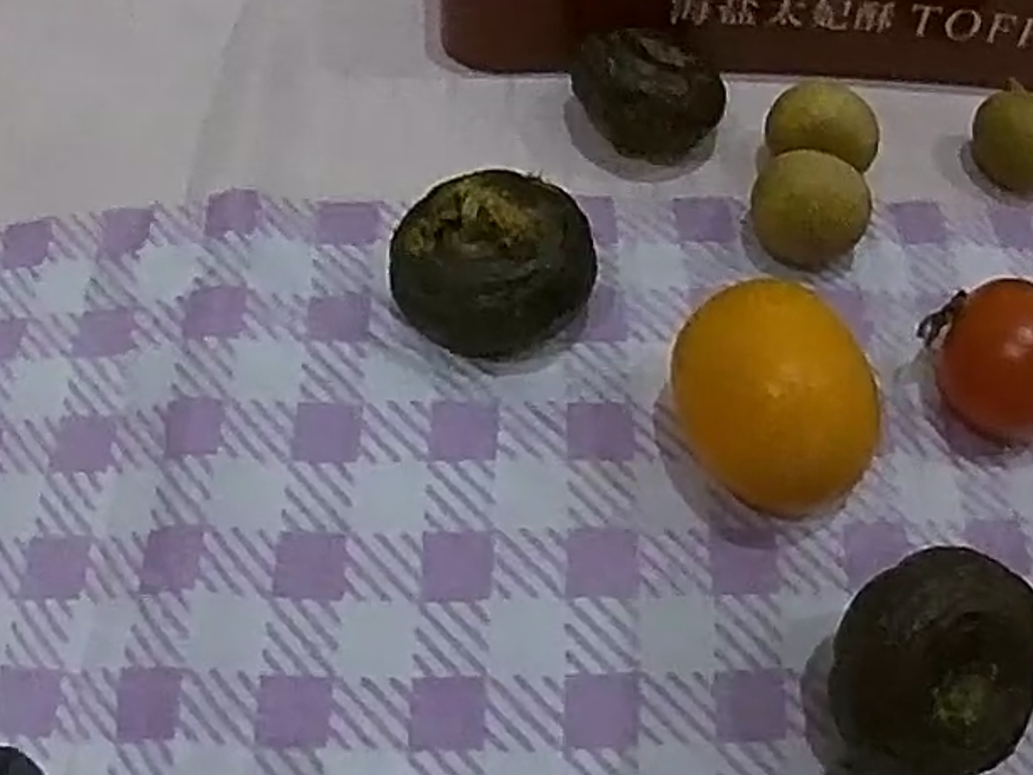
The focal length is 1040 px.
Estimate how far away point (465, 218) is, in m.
0.183
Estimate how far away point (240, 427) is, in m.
0.193
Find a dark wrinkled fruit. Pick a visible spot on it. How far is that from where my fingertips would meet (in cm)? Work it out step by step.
Where the fingertips would meet: at (423, 739), depth ≈ 13.1 cm
Dark wrinkled fruit: at (492, 268), depth ≈ 18.2 cm
Ahead = object depth − fingertip depth = 18.2 − 13.1 = 5.1 cm
Right of the fingertips ≈ 1.2 cm
Down from the fingertips ≈ -7.1 cm
Straight-line distance = √(ahead² + right² + down²) = √(5.1² + 1.2² + (-7.1)²) = 8.8 cm
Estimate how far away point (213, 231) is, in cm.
21.6
